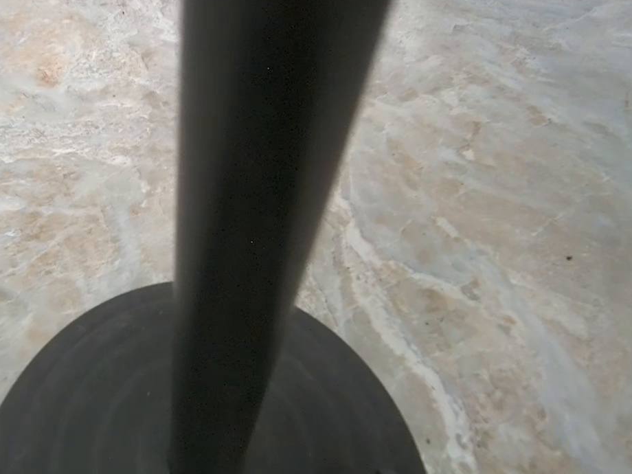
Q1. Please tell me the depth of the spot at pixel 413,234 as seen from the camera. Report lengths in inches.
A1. The spot at pixel 413,234 sits about 7.9 in away.

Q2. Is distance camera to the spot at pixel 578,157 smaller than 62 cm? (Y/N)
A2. Y

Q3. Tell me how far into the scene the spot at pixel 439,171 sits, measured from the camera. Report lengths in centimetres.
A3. Close to 23.4 cm.

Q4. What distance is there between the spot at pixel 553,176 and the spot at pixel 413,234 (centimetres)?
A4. Somewhere around 8.4 cm.

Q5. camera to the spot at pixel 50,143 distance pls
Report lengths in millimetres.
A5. About 192 mm.

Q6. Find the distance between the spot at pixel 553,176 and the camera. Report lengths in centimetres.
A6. About 24.6 cm.

